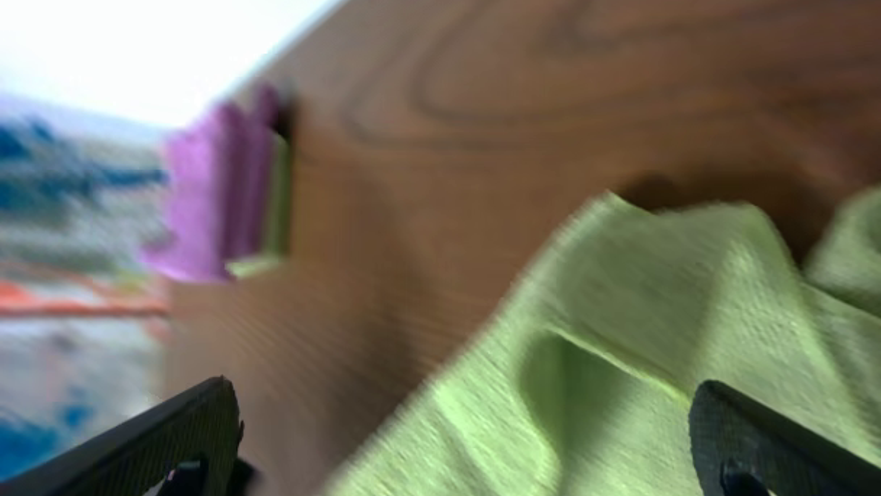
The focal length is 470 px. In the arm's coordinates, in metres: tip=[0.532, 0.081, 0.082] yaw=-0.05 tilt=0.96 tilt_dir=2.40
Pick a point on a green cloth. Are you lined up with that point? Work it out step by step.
Green cloth: pixel (661, 302)
Spot straight below the gripper: (627, 380)
Error right in the image ≈ 0.007 m
Error up in the image ≈ 0.022 m
Image right, in the arm's axes = (cos(yaw), sin(yaw)) = (cos(-0.05), sin(-0.05)) = (0.999, -0.050)
Image up, in the arm's axes = (-sin(yaw), cos(yaw)) = (0.050, 0.999)
Move = error right × image right + error up × image up = 0.007 × (0.999, -0.050) + 0.022 × (0.050, 0.999) = (0.008, 0.022) m
Target = tip + move = (0.532, 0.081) + (0.008, 0.022) = (0.540, 0.103) m
Distance to move = √(0.008² + 0.022²) = 0.023 m
Lined up (within 0.02 m)? 0.023 ≥ 0.02, so no
